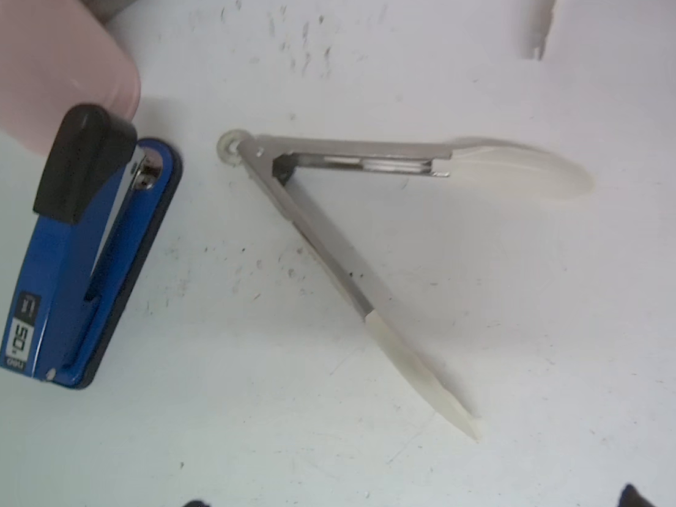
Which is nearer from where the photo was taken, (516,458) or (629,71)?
(516,458)

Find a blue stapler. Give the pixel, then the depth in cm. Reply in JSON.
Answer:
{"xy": [90, 263], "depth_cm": 26.5}

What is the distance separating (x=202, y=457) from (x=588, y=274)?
0.848 feet

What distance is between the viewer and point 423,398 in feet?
0.750

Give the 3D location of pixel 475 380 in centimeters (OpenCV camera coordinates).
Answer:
(8.4, 7.2, 23.4)

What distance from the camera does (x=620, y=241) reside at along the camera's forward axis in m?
0.242

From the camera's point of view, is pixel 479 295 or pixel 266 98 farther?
pixel 266 98

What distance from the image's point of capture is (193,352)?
27.3 centimetres

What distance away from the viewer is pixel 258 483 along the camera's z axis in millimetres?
244

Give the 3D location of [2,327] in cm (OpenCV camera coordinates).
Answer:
(-20.3, 4.5, 29.8)

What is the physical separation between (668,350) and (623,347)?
0.029 meters

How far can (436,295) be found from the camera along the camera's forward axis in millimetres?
253

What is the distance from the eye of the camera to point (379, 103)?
0.298 metres

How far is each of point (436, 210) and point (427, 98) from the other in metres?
0.079

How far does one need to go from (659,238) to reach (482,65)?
0.166 metres

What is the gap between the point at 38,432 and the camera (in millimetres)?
276

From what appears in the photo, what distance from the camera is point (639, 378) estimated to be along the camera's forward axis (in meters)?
0.217

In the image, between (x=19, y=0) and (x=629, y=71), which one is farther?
(x=629, y=71)
